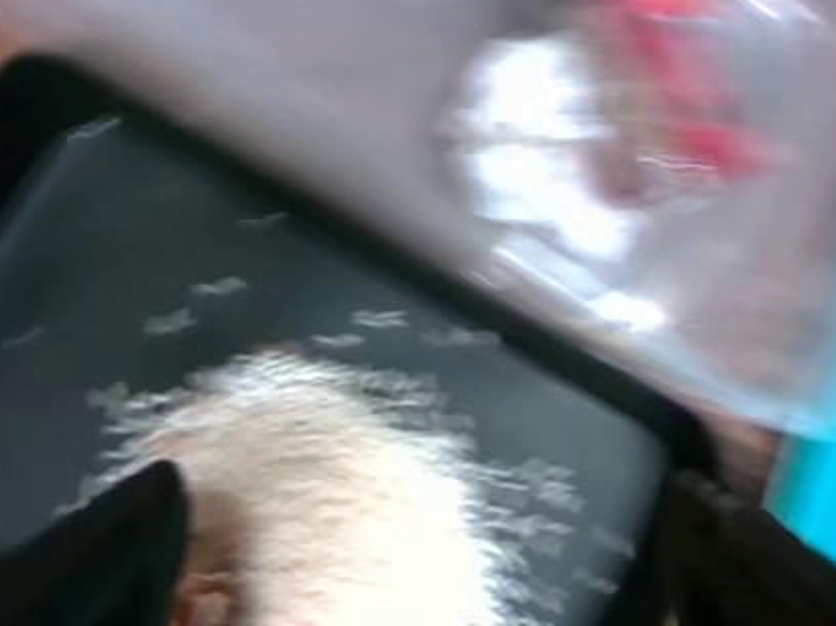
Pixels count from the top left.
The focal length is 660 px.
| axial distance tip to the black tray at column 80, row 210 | 14.5 centimetres |
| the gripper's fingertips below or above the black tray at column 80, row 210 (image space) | below |
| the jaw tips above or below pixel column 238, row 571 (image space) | above |
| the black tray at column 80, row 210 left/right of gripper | left |
